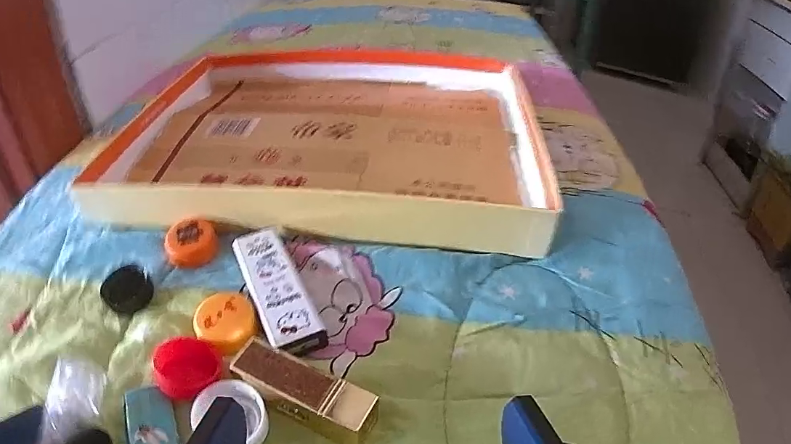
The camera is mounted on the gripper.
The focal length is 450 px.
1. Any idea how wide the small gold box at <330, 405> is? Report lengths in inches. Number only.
0.8
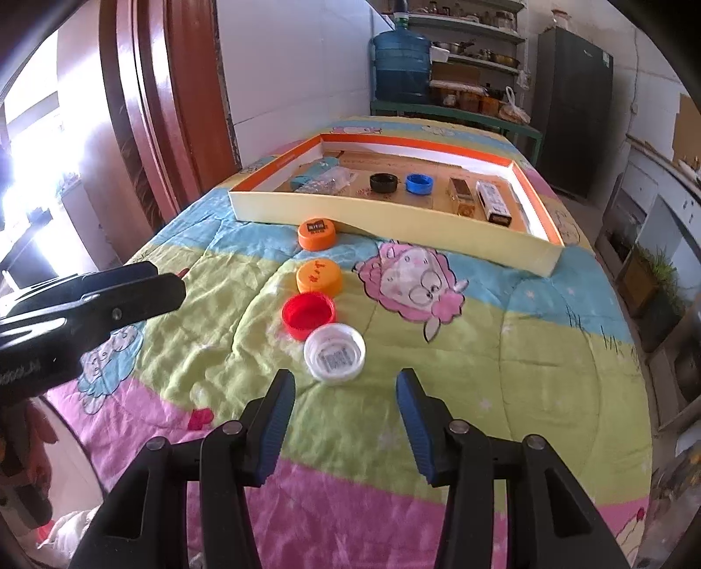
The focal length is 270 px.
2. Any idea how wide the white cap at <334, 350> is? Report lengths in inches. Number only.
1.2
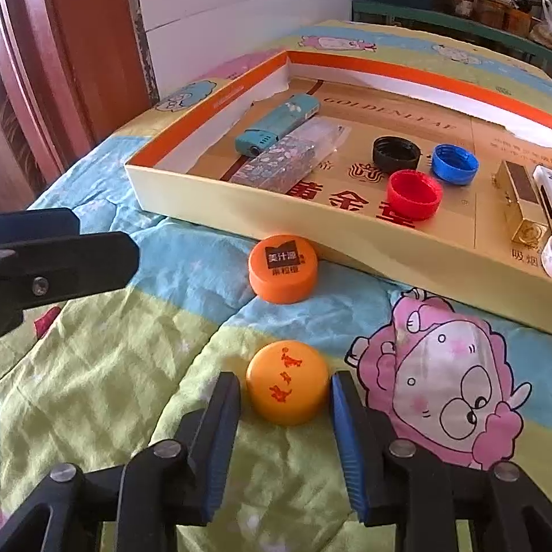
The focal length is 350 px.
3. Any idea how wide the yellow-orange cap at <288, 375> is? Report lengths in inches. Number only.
1.1
